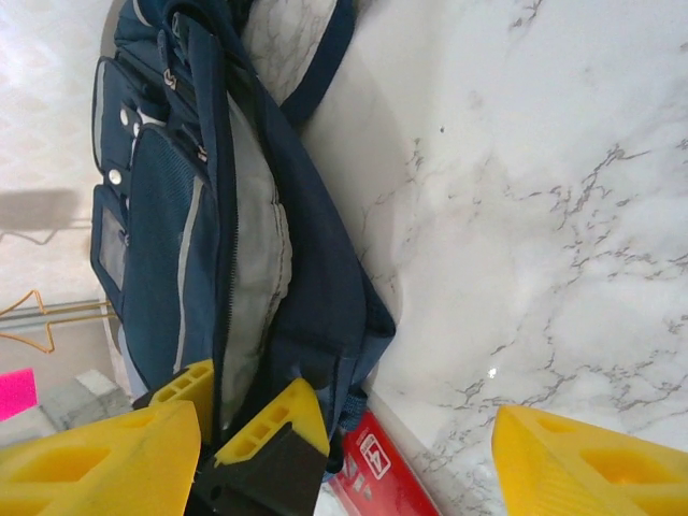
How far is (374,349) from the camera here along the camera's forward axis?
0.787ft

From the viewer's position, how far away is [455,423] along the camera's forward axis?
213 mm

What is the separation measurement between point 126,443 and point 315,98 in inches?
9.73

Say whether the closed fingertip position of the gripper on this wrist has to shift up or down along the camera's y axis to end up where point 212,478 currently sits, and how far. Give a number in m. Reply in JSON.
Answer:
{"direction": "down", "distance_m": 0.061}

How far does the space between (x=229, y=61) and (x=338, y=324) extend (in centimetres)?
18.7

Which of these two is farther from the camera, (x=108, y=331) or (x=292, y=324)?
(x=108, y=331)

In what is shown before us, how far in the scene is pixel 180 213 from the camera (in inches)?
11.55

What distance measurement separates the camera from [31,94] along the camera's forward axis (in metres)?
0.465

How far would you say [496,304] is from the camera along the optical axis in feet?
0.626

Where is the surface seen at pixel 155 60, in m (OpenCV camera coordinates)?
(-0.155, -0.165, 0.345)

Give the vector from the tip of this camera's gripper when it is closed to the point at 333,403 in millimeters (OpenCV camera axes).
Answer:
(-6, 42, 139)

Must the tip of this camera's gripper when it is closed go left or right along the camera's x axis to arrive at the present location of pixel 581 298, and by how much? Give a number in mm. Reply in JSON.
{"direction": "right", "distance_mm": 91}

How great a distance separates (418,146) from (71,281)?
33.46 inches

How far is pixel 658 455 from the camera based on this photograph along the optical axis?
6.8 centimetres

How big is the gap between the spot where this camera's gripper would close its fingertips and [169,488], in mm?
37

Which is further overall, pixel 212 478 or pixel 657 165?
pixel 212 478

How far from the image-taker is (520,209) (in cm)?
17.8

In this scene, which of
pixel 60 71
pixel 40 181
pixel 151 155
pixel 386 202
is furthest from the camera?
pixel 40 181

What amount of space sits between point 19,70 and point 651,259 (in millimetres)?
569

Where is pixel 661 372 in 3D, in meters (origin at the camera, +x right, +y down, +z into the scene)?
(0.110, 0.038, 0.145)

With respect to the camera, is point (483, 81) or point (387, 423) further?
point (387, 423)

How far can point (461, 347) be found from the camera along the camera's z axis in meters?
0.207

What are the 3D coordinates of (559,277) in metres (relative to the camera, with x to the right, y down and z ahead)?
(0.086, 0.007, 0.169)

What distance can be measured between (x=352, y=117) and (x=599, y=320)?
0.558 ft

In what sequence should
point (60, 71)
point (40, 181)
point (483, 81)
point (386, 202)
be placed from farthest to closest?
point (40, 181) → point (60, 71) → point (386, 202) → point (483, 81)

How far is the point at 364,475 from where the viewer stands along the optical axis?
26.1 cm

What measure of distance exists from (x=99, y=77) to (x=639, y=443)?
0.522 meters
